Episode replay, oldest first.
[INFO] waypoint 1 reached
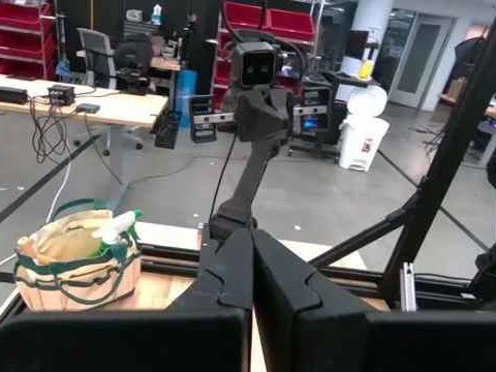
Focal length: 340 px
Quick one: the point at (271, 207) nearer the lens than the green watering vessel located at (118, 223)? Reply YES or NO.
NO.
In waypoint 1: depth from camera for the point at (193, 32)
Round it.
The picture puts the point at (193, 32) at a depth of 14 feet.
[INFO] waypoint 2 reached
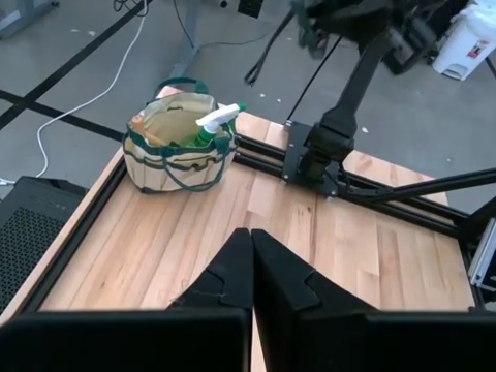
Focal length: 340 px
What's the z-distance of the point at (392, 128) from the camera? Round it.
The distance between the lens and the point at (392, 128) is 9 feet.
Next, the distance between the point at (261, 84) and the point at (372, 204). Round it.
The 3D distance between the point at (261, 84) and the point at (372, 204) comes to 7 feet.
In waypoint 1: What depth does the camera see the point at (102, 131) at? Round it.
The estimated depth of the point at (102, 131) from the camera is 11 feet.
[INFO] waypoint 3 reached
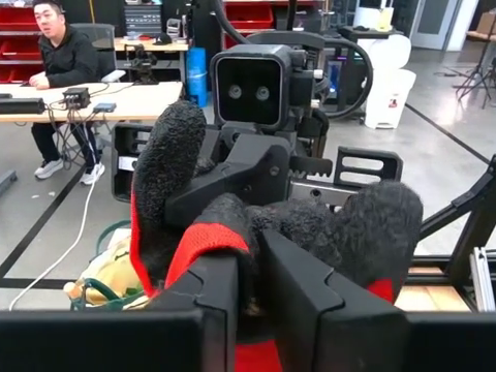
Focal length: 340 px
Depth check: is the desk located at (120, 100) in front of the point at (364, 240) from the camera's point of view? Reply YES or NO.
NO.
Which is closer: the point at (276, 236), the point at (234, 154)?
For the point at (276, 236) versus the point at (234, 154), closer to the camera is the point at (276, 236).
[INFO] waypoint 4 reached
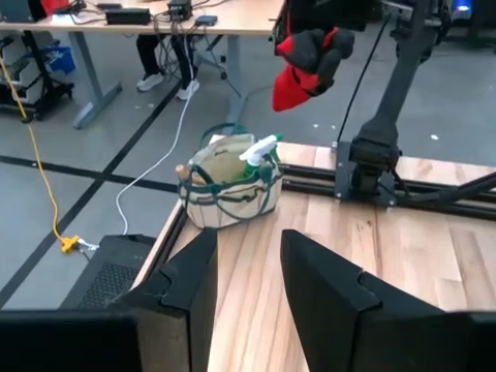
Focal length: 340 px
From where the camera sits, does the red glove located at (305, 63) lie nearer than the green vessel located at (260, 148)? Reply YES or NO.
YES.
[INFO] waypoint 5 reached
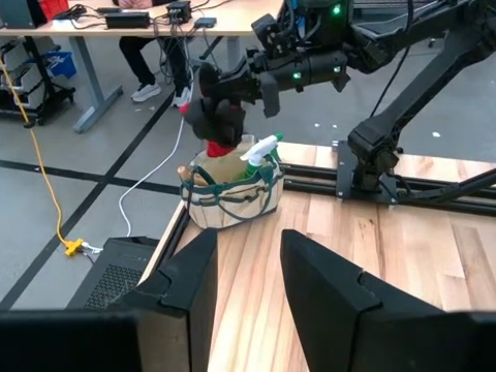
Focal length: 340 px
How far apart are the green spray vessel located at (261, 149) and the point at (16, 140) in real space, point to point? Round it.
The Euclidean distance from the green spray vessel located at (261, 149) to the point at (16, 140) measures 9 feet.
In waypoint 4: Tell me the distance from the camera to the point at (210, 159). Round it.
The range from the camera to the point at (210, 159) is 2 feet.
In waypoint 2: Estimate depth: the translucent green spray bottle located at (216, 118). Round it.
The estimated depth of the translucent green spray bottle located at (216, 118) from the camera is 2 feet.
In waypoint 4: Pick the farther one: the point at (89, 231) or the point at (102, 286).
As for the point at (89, 231) and the point at (102, 286), the farther away is the point at (89, 231).
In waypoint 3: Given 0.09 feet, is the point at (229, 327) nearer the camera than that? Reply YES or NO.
NO.
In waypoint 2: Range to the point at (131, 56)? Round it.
The distance from the camera to the point at (131, 56) is 8 feet.
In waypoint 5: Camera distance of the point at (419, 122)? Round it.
From where the picture was taken, the point at (419, 122) is about 8 feet away.
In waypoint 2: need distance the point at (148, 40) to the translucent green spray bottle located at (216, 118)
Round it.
The estimated distance from the translucent green spray bottle located at (216, 118) to the point at (148, 40) is 8 feet.
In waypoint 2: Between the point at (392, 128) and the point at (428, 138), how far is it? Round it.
A straight line from the point at (428, 138) to the point at (392, 128) would be 1 foot long.
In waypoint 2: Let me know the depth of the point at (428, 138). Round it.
Seen from the camera, the point at (428, 138) lies at a depth of 9 feet.
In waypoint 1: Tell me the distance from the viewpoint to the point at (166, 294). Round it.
The camera is separated from the point at (166, 294) by 2 feet.
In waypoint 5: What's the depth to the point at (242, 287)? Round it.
The distance between the camera and the point at (242, 287) comes out to 2 feet.
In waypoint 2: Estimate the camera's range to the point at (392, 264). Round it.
By my estimate, the point at (392, 264) is 2 feet from the camera.
